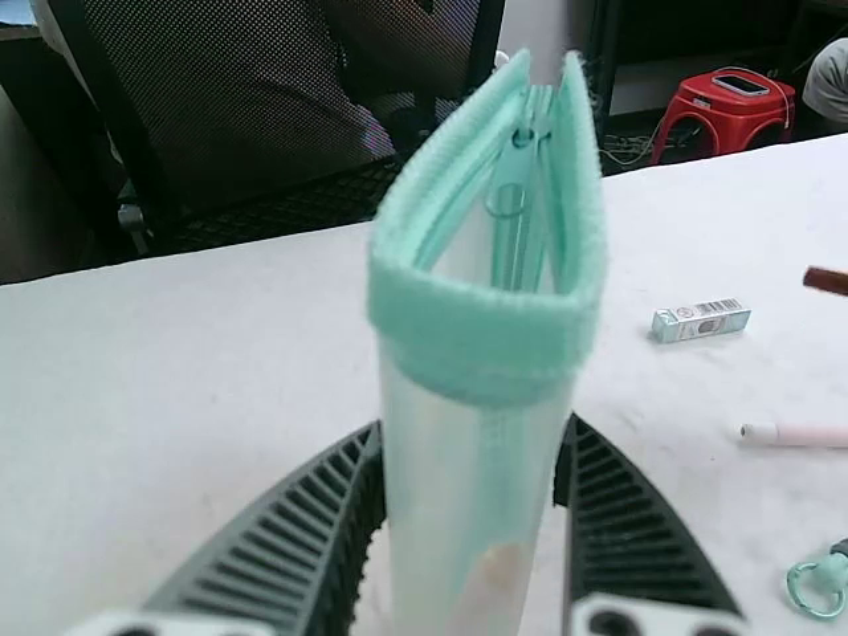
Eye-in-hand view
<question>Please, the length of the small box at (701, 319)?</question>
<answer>6.0 cm</answer>
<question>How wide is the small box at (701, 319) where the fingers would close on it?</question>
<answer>2.1 cm</answer>
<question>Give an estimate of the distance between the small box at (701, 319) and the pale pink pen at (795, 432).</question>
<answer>8.8 cm</answer>
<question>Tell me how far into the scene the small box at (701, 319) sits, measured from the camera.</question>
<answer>37.2 cm</answer>
